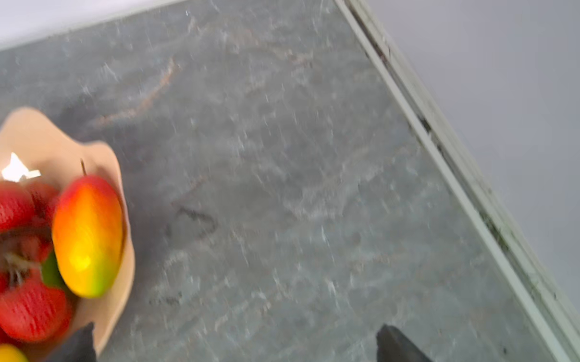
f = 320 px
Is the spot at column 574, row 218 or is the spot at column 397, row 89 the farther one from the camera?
the spot at column 397, row 89

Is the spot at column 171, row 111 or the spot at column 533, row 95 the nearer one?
the spot at column 533, row 95

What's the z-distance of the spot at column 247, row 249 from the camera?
approx. 0.289 metres

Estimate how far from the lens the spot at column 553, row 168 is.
approx. 0.288 metres

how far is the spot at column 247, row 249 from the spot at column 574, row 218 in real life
approx. 0.248 metres

